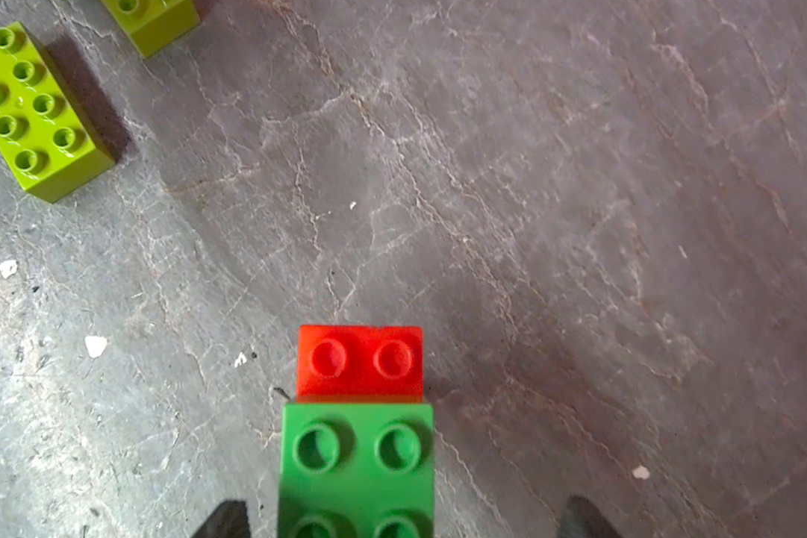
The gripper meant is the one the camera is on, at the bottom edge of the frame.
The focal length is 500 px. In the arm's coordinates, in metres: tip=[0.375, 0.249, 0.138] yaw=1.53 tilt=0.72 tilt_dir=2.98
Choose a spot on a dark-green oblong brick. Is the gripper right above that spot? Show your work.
Dark-green oblong brick: pixel (356, 532)
Going straight down, the gripper lands at: (399, 530)
Offset right in the picture ≈ -0.008 m
Offset up in the picture ≈ 0.000 m
Picture right, in the arm's axes = (cos(yaw), sin(yaw)) = (cos(1.53), sin(1.53)) = (0.041, 0.999)
Picture up, in the arm's axes = (-sin(yaw), cos(yaw)) = (-0.999, 0.041)
Move = offset right × picture right + offset up × picture up = -0.008 × (0.041, 0.999) + 0.000 × (-0.999, 0.041) = (0.000, -0.008) m
Target = tip + move = (0.375, 0.249) + (0.000, -0.008) = (0.375, 0.241) m
Length of the move = √(0.000² + (-0.008)²) = 0.008 m
Lined up (within 0.02 m)? 0.008 < 0.02, so yes
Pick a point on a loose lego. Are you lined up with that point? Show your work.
Loose lego: pixel (30, 110)
Going straight down, the gripper lands at: (399, 530)
Offset right in the picture ≈ -0.143 m
Offset up in the picture ≈ 0.125 m
Picture right, in the arm's axes = (cos(yaw), sin(yaw)) = (cos(1.53), sin(1.53)) = (0.041, 0.999)
Picture up, in the arm's axes = (-sin(yaw), cos(yaw)) = (-0.999, 0.041)
Move = offset right × picture right + offset up × picture up = -0.143 × (0.041, 0.999) + 0.125 × (-0.999, 0.041) = (-0.131, -0.138) m
Target = tip + move = (0.375, 0.249) + (-0.131, -0.138) = (0.244, 0.111) m
Length of the move = √((-0.131)² + (-0.138)²) = 0.190 m
Lined up (within 0.02 m)? 0.190 ≥ 0.02, so no
